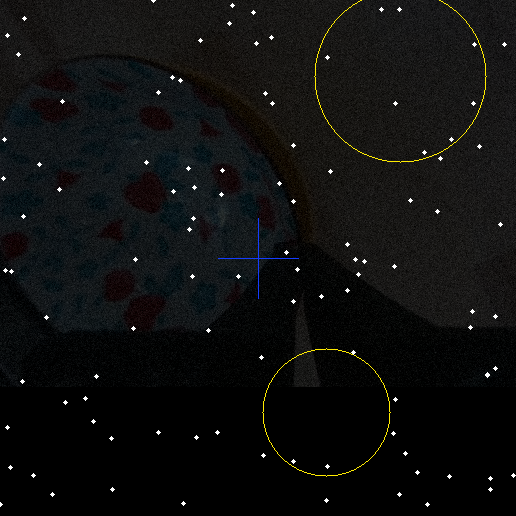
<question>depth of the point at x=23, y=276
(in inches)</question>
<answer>5.5</answer>
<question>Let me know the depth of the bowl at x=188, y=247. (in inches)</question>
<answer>6.7</answer>
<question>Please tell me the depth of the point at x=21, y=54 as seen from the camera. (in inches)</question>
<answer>6.8</answer>
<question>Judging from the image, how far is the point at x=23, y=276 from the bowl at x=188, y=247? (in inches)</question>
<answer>2.6</answer>
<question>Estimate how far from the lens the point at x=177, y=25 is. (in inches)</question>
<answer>6.2</answer>
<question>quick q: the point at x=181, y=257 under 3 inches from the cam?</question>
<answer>No</answer>
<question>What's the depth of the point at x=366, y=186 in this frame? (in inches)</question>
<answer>6.4</answer>
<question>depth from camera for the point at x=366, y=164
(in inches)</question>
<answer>6.3</answer>
